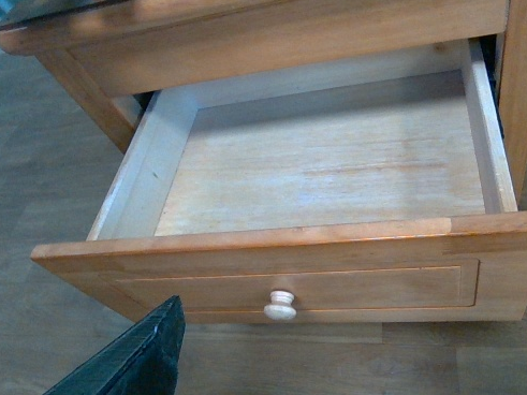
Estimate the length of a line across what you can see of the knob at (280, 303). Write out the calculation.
Real size: about 2.2 cm
Endpoints: (280, 291), (280, 320)
Apparent size = 320 - 291 = 29 px
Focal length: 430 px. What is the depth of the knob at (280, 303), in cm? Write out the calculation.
Distance from the camera = focal length * real size / apparent size = 430 * 2.2 / 29 = 32.6 cm
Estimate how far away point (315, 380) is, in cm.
61.8
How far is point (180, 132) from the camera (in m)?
0.521
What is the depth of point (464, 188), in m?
0.391
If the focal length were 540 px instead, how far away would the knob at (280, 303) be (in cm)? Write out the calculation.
Distance from the camera = focal length * real size / apparent size = 540 * 2.2 / 29 = 41.0 cm
